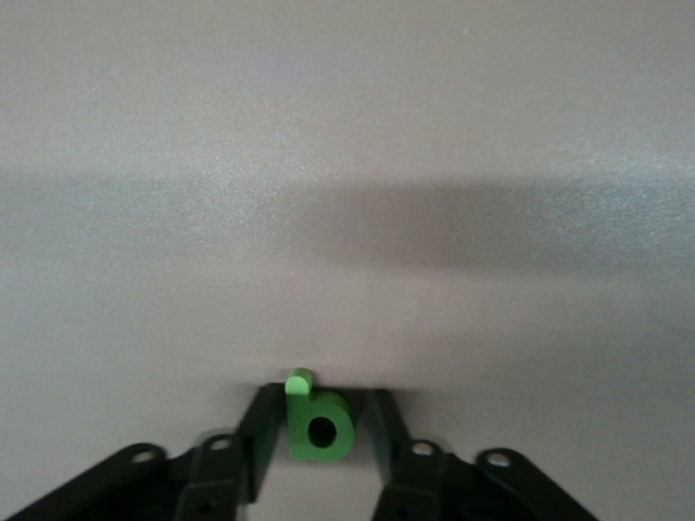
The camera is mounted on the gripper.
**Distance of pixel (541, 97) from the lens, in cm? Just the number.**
13.4

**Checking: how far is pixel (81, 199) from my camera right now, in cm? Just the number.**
15.2

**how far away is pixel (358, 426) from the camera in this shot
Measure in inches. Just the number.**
6.2

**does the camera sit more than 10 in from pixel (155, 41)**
no

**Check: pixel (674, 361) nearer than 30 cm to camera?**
yes

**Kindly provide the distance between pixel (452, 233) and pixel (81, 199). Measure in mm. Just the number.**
134

